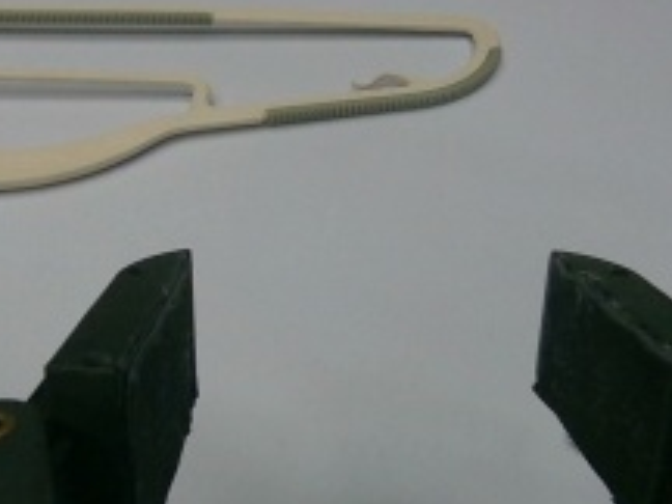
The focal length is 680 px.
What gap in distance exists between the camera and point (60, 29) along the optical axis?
14.42 inches

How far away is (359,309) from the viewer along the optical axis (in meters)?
0.217

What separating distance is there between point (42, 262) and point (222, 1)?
9.45 inches

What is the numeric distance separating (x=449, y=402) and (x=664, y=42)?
30.0 cm

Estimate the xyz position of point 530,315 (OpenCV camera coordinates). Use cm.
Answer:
(6.2, 2.1, 22.0)

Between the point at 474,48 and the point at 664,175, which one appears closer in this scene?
the point at 664,175

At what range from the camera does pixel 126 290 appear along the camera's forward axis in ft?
0.282

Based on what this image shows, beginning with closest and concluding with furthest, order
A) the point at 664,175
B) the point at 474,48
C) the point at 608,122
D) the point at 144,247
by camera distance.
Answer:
the point at 144,247 → the point at 664,175 → the point at 608,122 → the point at 474,48

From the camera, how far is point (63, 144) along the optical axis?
10.91 inches

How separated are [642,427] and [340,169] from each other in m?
0.209

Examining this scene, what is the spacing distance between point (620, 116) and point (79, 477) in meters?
0.310

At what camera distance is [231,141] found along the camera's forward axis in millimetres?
287

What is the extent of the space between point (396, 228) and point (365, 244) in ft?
0.051

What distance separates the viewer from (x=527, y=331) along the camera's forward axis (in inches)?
8.44

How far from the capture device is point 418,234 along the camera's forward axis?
0.247m

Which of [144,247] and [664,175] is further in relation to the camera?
[664,175]

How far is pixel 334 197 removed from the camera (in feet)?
0.857

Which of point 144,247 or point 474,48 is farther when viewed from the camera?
point 474,48

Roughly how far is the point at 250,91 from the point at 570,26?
0.204 m

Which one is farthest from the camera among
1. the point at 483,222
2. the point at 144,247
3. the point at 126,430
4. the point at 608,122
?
the point at 608,122

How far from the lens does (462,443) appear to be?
7.18 inches

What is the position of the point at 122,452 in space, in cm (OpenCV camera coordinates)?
(-2.2, 2.1, 6.9)

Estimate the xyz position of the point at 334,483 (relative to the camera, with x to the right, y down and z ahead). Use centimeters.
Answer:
(-0.1, 5.9, 17.1)
